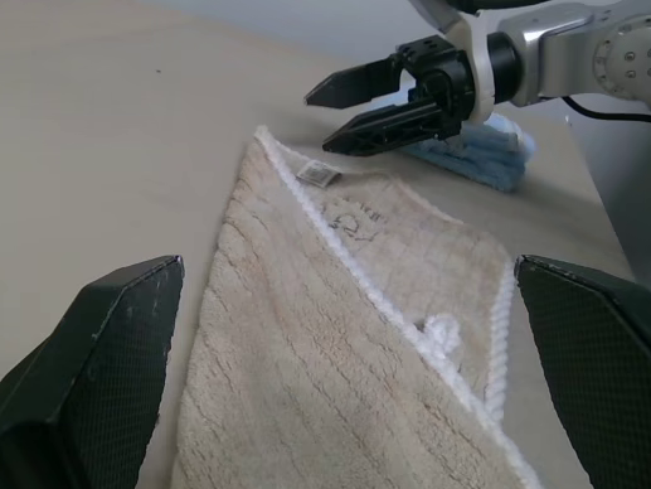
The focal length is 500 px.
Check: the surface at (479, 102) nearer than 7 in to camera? no
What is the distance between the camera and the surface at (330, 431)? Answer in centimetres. 17.8 cm
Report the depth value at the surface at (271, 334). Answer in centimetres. 21.3 cm
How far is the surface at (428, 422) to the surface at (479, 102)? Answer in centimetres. 23.9 cm
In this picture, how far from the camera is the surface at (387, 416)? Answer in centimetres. 18.9 cm
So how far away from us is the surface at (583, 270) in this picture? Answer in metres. 0.087 m
